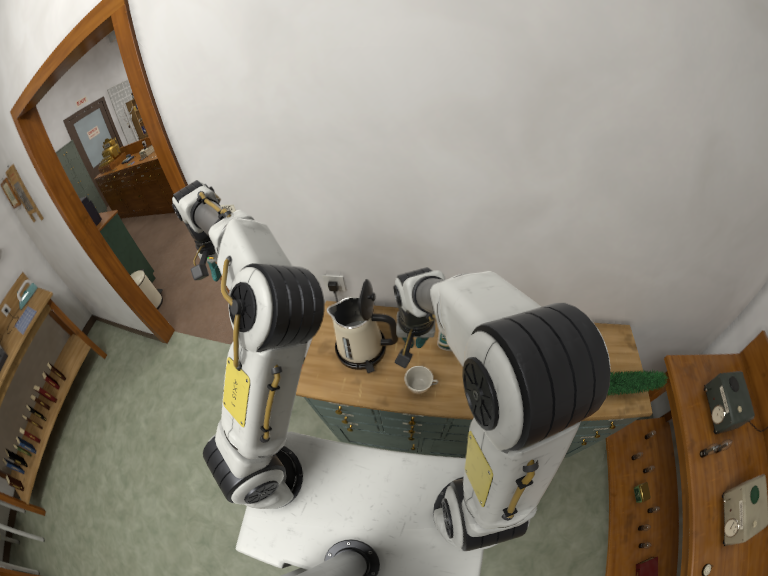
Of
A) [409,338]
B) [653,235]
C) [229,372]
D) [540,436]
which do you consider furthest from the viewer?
[653,235]

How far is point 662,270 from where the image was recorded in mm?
790

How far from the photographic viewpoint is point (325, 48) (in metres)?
0.539

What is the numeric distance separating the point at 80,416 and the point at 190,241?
7.492ft

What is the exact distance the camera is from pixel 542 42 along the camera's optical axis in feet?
1.449

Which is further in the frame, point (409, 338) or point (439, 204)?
point (439, 204)

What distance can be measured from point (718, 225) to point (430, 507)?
1.221 m

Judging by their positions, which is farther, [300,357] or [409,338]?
[409,338]

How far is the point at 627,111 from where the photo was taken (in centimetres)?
48.6

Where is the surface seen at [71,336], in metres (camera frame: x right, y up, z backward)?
(-3.179, -0.493, -1.942)

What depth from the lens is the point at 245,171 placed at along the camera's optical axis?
0.827 meters

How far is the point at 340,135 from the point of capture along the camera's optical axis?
71.0 cm

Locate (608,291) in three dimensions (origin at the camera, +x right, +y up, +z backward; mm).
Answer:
(827, -13, -925)

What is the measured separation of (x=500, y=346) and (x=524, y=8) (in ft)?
2.233

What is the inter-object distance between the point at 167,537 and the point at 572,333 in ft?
7.638

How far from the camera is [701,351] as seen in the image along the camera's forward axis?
3.506 feet

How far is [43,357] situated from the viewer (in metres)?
1.625

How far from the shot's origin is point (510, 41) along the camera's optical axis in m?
0.461

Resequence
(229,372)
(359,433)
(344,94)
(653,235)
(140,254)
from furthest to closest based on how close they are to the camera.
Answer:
1. (140,254)
2. (359,433)
3. (653,235)
4. (344,94)
5. (229,372)

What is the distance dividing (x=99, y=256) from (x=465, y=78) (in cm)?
226.0

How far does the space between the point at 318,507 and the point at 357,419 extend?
0.701 meters

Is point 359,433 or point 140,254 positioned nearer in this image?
point 359,433

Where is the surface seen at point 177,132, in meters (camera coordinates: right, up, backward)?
(-0.652, 0.491, -0.731)
